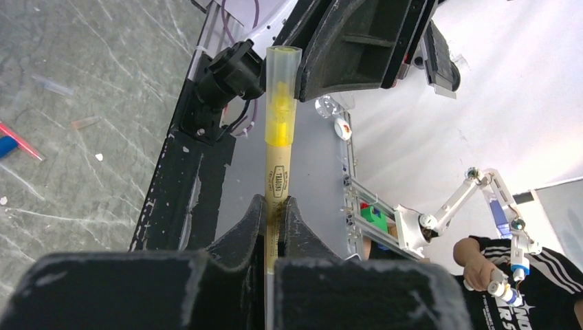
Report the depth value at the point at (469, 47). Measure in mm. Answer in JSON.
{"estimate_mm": 1015}

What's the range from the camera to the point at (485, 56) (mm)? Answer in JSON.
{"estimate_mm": 1048}

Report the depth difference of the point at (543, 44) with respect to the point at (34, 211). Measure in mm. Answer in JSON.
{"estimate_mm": 687}

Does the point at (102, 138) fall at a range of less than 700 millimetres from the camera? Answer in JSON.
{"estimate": true}

